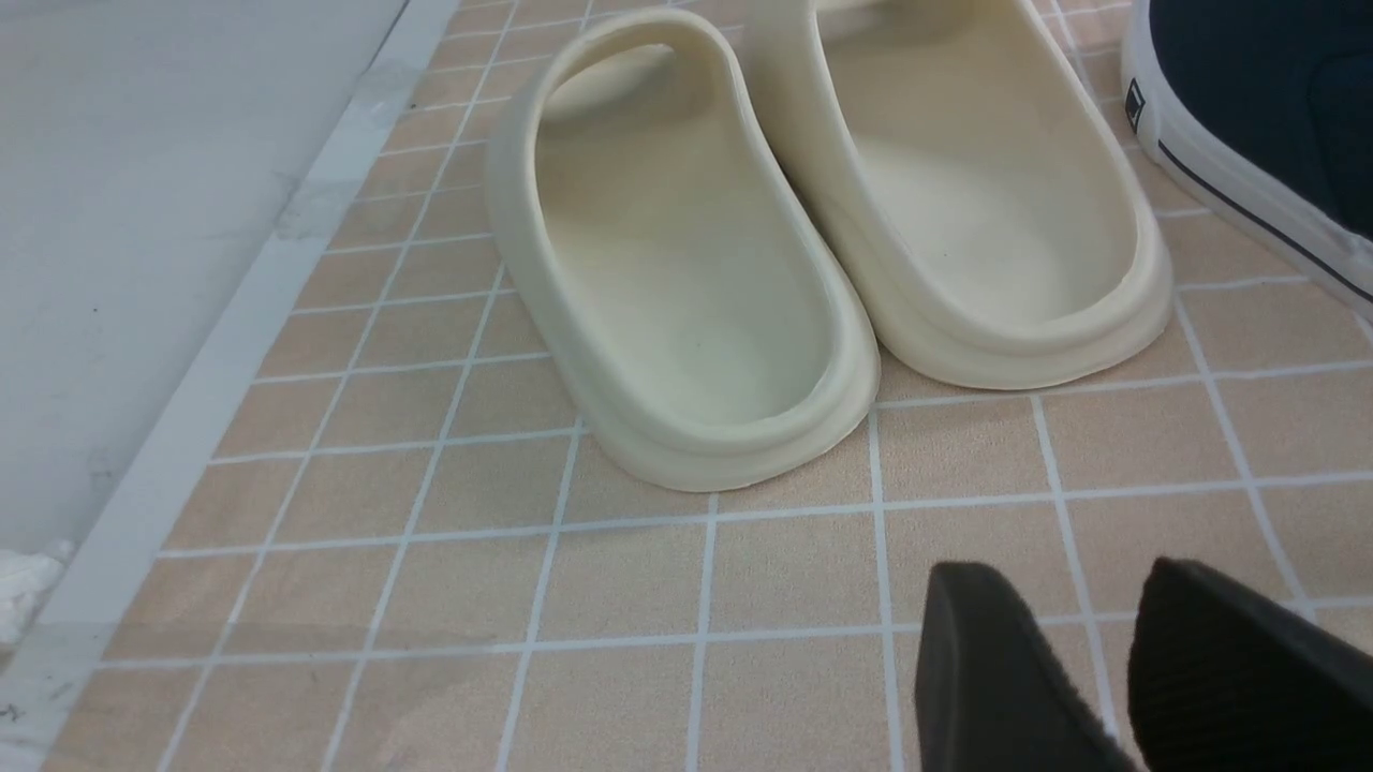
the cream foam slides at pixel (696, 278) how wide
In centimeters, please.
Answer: 10.4
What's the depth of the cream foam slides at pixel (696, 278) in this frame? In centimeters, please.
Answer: 37.5
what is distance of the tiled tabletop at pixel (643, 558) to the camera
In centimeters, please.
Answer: 30.4
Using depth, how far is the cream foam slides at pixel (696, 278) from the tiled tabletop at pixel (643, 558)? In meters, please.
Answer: 0.121
